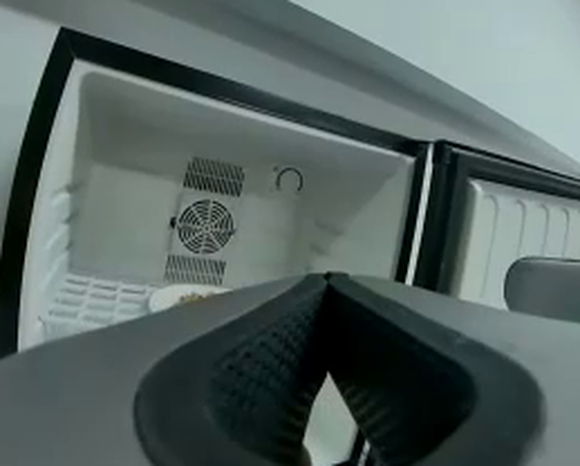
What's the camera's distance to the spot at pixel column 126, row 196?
I'd estimate 0.457 m.
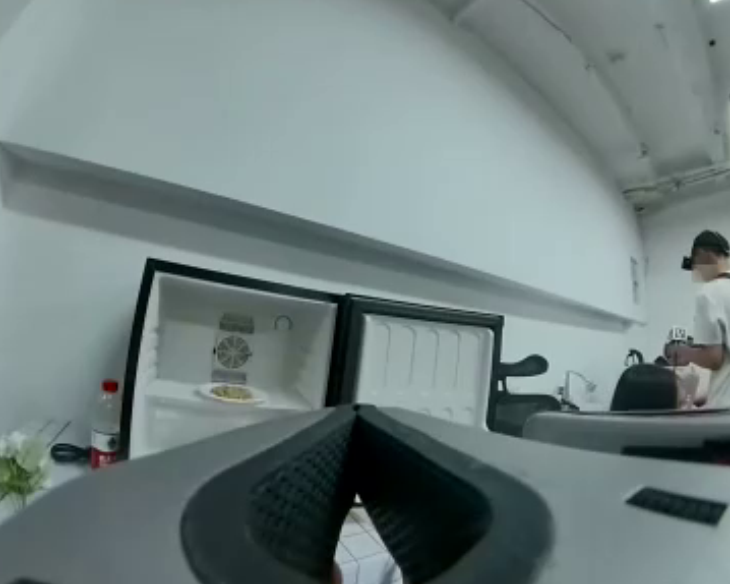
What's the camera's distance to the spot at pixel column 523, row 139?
I'd estimate 1.687 m.
